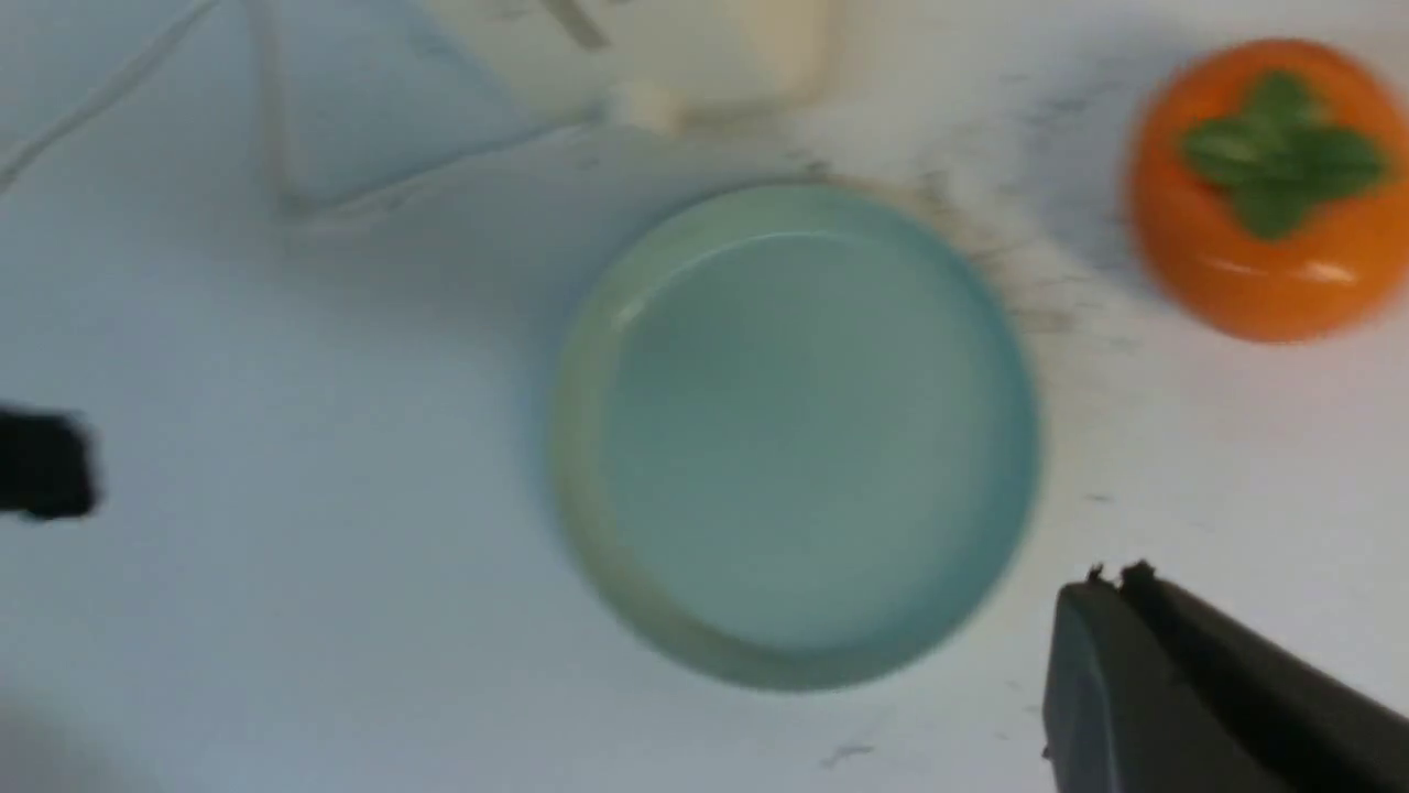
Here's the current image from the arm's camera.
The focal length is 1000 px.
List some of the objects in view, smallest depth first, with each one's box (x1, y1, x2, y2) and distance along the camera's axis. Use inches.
1. orange persimmon: [1127, 40, 1409, 341], 11.4 in
2. light green plate: [553, 186, 1039, 689], 14.8 in

